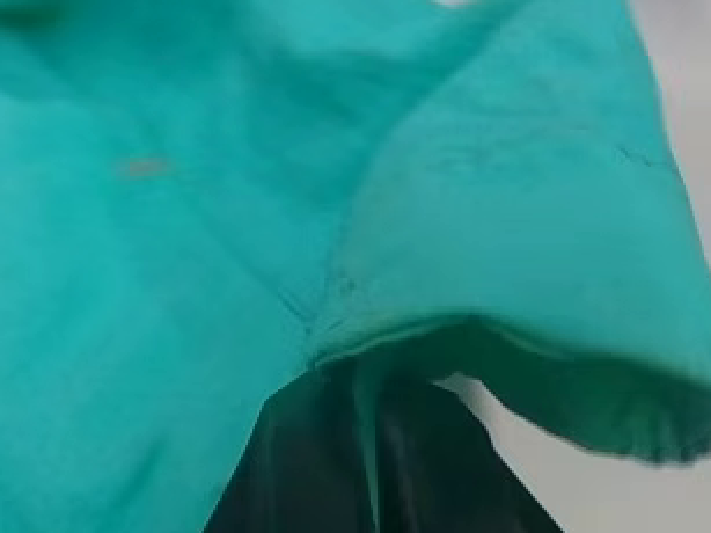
- the surface at (70, 200) z-depth: 8.0 in
- the surface at (59, 395) depth: 6.3 in
- estimated depth of the surface at (480, 429): 3.0 in
- viewer distance to the surface at (304, 406): 3.1 in
- line length the surface at (246, 68) to the surface at (279, 163): 1.2 in
- the surface at (279, 163) distance from lens: 8.0 in
